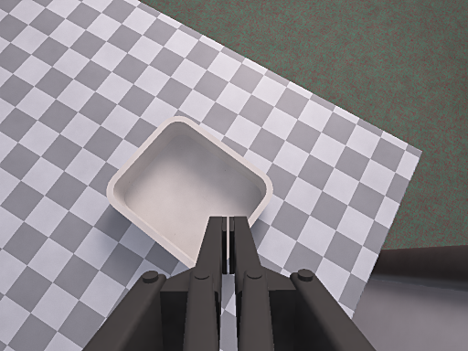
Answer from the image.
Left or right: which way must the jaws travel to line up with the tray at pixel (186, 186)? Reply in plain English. left
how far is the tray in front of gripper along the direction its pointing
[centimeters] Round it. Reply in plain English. 23 centimeters ahead.
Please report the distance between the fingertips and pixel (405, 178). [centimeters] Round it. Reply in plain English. It measures 34 centimeters.
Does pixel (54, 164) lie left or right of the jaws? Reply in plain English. Left for pixel (54, 164).
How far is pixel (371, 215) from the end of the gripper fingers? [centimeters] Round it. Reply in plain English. Estimated at 30 centimeters.
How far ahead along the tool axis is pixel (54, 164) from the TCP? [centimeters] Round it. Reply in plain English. Estimated 24 centimeters.
